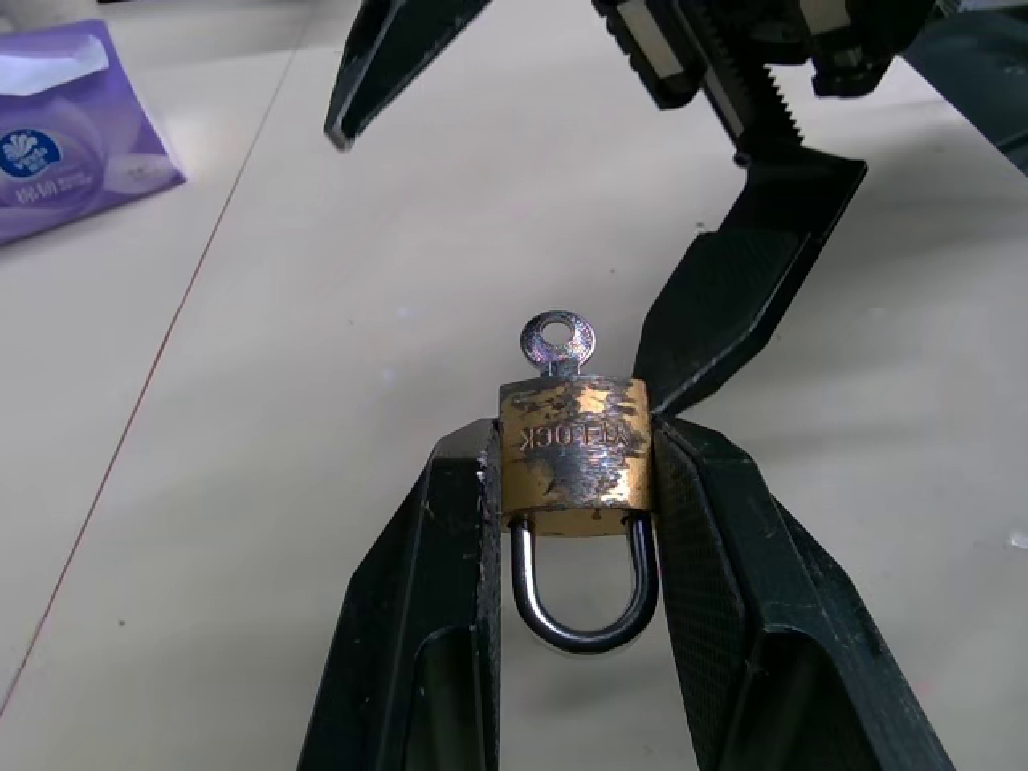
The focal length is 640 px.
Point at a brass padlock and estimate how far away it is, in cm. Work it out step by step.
Pixel: (575, 453)
Edges: (570, 313), (582, 652)
Size in the image = √((582 − 570)² + (652 − 313)²) = 339 px
True size ≈ 5.3 cm
Depth = focal length × true size / size in the image = 640 × 5.3 / 339 = 10.0 cm
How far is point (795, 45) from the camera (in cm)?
12.1
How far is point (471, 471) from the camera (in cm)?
7.8
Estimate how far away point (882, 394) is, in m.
0.201
